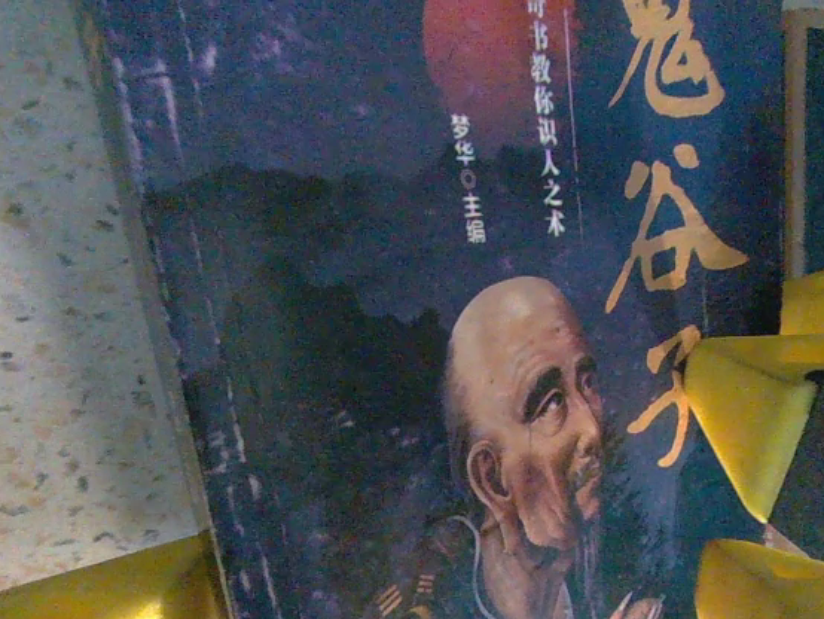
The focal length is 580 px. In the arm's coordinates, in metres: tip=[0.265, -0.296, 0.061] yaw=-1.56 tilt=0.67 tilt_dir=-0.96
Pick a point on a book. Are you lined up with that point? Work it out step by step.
Book: pixel (452, 231)
Spot straight below the gripper: (435, 542)
Error right in the image ≈ 0.004 m
Error up in the image ≈ 0.054 m
Image right, in the arm's axes = (cos(yaw), sin(yaw)) = (cos(-1.56), sin(-1.56)) = (0.011, -1.000)
Image up, in the arm's axes = (-sin(yaw), cos(yaw)) = (1.000, 0.011)
Move = error right × image right + error up × image up = 0.004 × (0.011, -1.000) + 0.054 × (1.000, 0.011) = (0.054, -0.003) m
New position = tip + move = (0.265, -0.296) + (0.054, -0.003) = (0.319, -0.299) m
Length of the move = √(0.054² + (-0.003)²) = 0.054 m
Lined up (within 0.02 m)? 0.054 ≥ 0.02, so no
